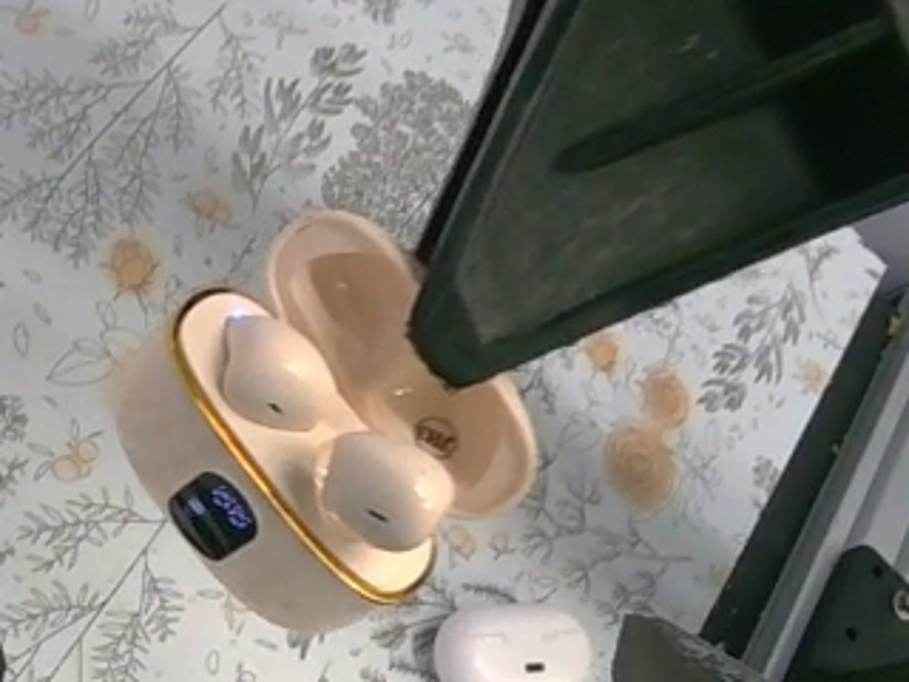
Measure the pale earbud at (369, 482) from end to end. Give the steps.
Physical span ≈ 1.7 cm
Endpoints: (328, 462), (442, 519)
Span in the image = √((442 - 328)² + (519 - 462)²) = 127 px
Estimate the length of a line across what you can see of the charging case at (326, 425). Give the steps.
Physical span ≈ 4.4 cm
Endpoints: (188, 538), (415, 354)
Span in the image = √((415 - 188)² + (538 - 354)²) = 292 px
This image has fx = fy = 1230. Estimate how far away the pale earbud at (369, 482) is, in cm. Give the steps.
Distance = focal length · physical span / span in the image = 1230 · 1.7 / 127 = 16.5 cm
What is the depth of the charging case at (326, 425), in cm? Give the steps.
Distance = focal length · physical span / span in the image = 1230 · 4.4 / 292 = 18.5 cm
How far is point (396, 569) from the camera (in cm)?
17.7
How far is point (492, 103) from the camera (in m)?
0.205
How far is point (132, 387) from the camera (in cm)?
18.1
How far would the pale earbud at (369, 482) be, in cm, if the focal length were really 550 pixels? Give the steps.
Distance = focal length · physical span / span in the image = 550 · 1.7 / 127 = 7.4 cm
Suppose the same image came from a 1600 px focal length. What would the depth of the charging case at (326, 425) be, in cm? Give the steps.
Distance = focal length · physical span / span in the image = 1600 · 4.4 / 292 = 24.1 cm
